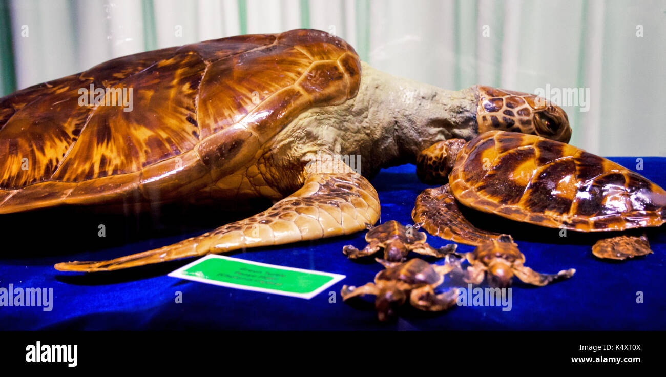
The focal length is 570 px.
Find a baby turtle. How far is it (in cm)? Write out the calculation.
Pixel: (407, 287)
Edge pixels: (340, 294), (456, 288)
Size in pixels = √((456 − 340)² + (294 − 288)²) = 116 px
Actual size ≈ 7.9 cm
Depth = focal length × actual size ÷ size in pixels = 570 × 7.9 ÷ 116 = 38.8 cm
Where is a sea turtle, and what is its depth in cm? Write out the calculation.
Pixel: (504, 265)
Edge pixels: (464, 257), (572, 275)
Size in pixels = √((572 − 464)² + (275 − 257)²) = 109 px
Actual size ≈ 8.2 cm
Depth = focal length × actual size ÷ size in pixels = 570 × 8.2 ÷ 109 = 42.9 cm
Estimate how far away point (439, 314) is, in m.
0.39
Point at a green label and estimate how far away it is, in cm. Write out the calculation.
Pixel: (257, 276)
Edge pixels: (171, 272), (341, 279)
Size in pixels = √((341 − 171)² + (279 − 272)²) = 170 px
Actual size ≈ 13.3 cm
Depth = focal length × actual size ÷ size in pixels = 570 × 13.3 ÷ 170 = 44.6 cm
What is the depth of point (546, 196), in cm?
52.8
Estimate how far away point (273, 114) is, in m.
0.61
